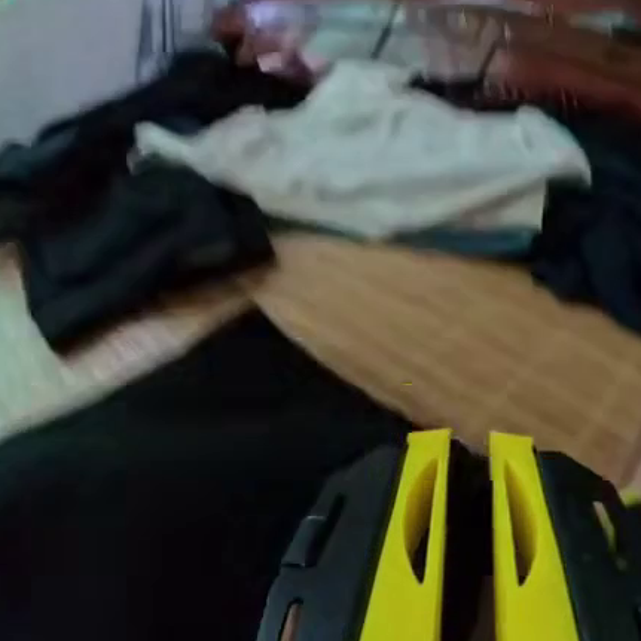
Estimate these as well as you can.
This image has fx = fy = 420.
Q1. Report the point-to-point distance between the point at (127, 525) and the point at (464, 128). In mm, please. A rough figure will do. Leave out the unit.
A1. 623

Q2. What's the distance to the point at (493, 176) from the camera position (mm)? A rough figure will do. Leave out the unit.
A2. 473

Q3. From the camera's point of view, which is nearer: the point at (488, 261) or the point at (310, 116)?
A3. point at (488, 261)

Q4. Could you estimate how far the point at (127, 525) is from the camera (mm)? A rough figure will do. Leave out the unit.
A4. 193

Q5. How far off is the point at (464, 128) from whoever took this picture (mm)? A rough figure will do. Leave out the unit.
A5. 584

